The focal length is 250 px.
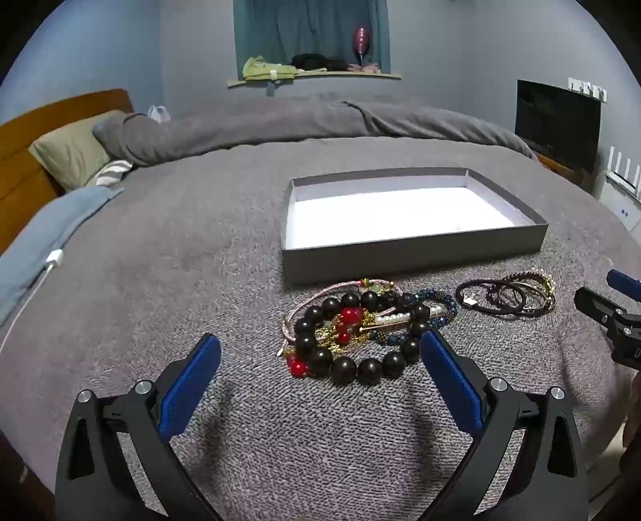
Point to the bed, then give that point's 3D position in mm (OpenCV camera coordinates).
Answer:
[160,261], at (-195, -5, 257)

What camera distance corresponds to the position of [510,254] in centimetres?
20.5

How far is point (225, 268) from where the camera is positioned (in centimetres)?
23.6

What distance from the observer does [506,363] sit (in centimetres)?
12.0

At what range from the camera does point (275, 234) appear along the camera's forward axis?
0.282 metres

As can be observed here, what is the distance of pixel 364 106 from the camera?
714mm

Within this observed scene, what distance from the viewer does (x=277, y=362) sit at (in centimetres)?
14.6

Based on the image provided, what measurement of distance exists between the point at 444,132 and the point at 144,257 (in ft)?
3.022

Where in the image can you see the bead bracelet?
(357, 365)

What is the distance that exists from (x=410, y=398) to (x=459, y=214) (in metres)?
0.252

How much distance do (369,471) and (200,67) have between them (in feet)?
8.688

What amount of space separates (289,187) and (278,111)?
0.629m

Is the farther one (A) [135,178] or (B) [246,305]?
(A) [135,178]

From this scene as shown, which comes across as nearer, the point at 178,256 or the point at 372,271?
the point at 372,271

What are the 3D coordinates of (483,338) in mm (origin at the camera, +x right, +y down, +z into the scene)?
(113, 51, 139)

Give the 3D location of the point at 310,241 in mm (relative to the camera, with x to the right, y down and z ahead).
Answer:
(-11, -25, 264)

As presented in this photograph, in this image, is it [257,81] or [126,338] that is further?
[257,81]

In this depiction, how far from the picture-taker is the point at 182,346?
153 mm

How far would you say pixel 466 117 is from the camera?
712mm
